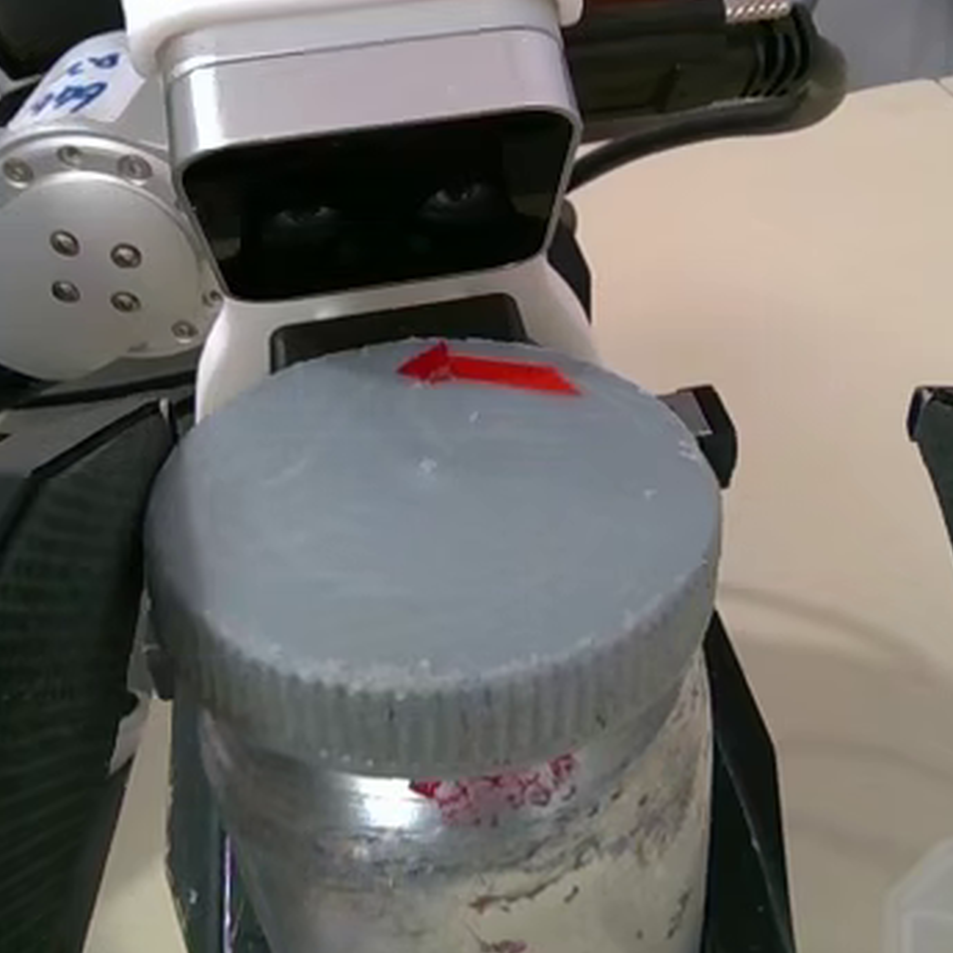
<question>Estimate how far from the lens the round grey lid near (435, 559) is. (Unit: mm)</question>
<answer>78 mm</answer>
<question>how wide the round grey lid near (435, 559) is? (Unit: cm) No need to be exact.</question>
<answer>4 cm</answer>
